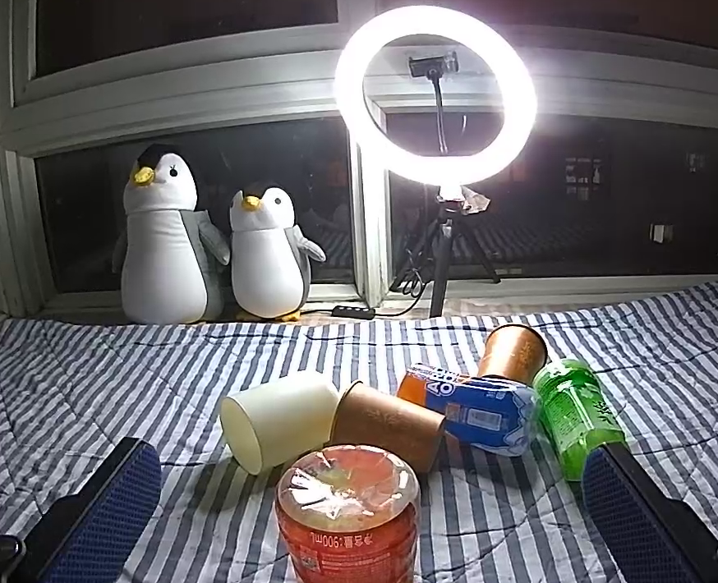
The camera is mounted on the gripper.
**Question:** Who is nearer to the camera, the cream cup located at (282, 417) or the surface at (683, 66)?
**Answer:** the cream cup located at (282, 417)

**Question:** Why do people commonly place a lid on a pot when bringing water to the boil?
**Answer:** A lid traps heat and steam, so the water boils more quickly.

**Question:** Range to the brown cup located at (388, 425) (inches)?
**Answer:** about 16.2 inches

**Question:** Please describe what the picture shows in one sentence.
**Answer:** Several cups and bottles rest on a striped quilt between the two jaws of a gripper, with two plush penguins and a lit ring light standing in front of a dark window.

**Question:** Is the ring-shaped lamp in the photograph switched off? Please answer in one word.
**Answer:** No

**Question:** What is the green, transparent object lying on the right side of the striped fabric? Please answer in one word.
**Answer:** Bottle

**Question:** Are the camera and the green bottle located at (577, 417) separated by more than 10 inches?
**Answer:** yep

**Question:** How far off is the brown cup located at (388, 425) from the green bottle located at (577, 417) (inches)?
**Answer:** about 6.3 inches

